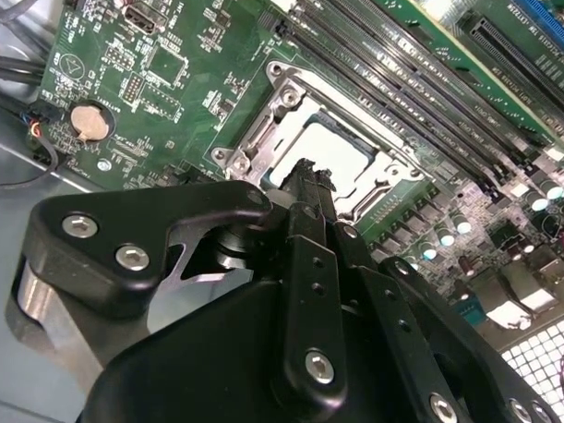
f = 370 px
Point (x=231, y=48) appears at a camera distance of 17.2 cm.
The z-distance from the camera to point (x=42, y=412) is 13.5 cm.
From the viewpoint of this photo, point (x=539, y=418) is 7.7 cm away.
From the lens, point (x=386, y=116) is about 18.5 cm away.
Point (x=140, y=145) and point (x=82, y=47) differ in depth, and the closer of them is point (x=82, y=47).
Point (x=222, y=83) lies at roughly 18.2 cm from the camera.
